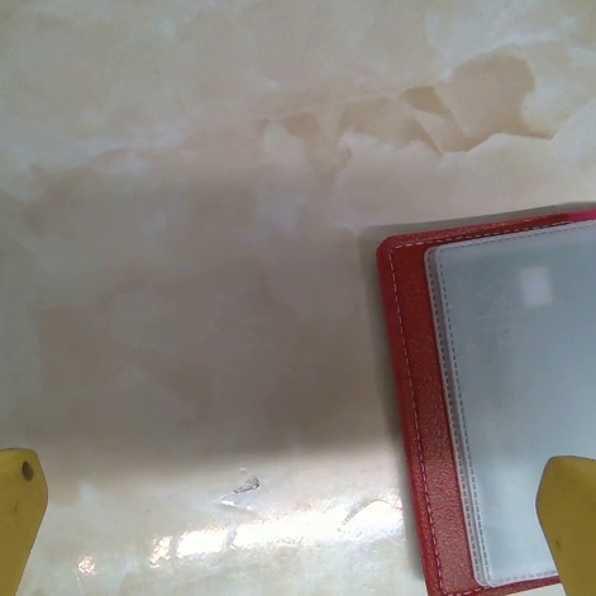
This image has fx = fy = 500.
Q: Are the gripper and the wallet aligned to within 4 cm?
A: nope
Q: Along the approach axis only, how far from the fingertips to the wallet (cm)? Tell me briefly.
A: Along the gripper's pointing direction, the wallet lies ahead of the fingertips by 6 cm.
